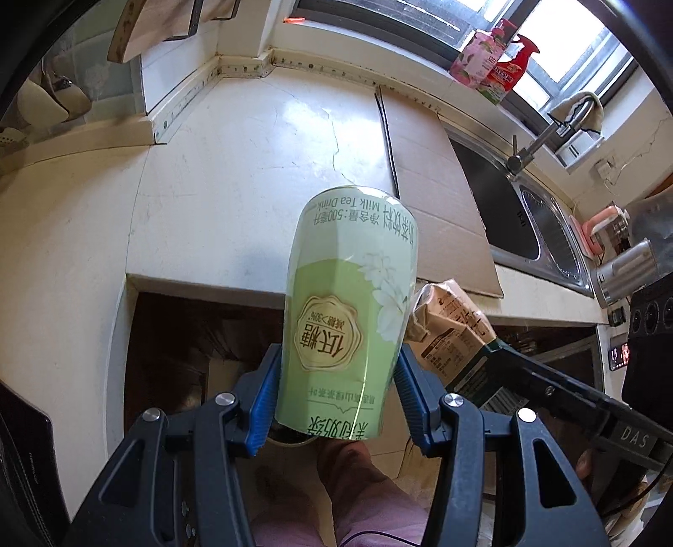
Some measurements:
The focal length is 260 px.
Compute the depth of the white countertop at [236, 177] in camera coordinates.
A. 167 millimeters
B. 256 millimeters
B.
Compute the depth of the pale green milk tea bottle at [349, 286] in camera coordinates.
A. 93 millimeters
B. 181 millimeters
A.
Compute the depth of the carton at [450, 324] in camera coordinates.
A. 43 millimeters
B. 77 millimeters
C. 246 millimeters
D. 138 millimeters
D.
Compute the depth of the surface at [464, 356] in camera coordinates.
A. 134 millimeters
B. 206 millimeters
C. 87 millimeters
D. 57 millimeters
A.
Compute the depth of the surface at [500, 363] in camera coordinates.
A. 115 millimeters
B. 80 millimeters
A.
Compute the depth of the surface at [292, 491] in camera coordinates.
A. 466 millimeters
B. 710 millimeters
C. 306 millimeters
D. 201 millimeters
B.
